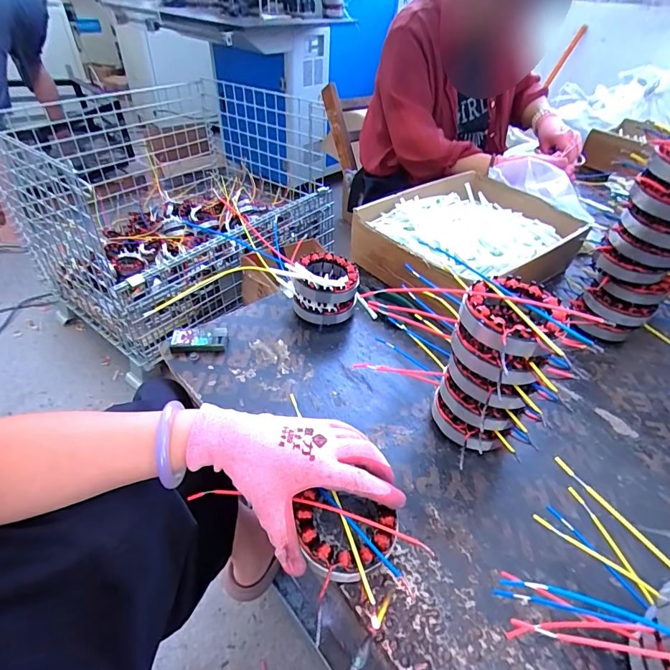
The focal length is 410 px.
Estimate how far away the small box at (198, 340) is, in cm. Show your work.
Opposite edges: (170, 339), (228, 339)
Physical size ~ 7.4 cm
Apparent size = 228 - 170 = 58 px
Depth = focal length * physical size / apparent size = 410 * 7.4 / 58 = 52.3 cm
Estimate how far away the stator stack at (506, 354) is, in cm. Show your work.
Opposite edges: (522, 280), (473, 451)
Physical size ~ 17.4 cm
Apparent size = sqrt((522 - 473)**2 + (451 - 280)**2) = 178 px
Depth = focal length * physical size / apparent size = 410 * 17.4 / 178 = 40.1 cm
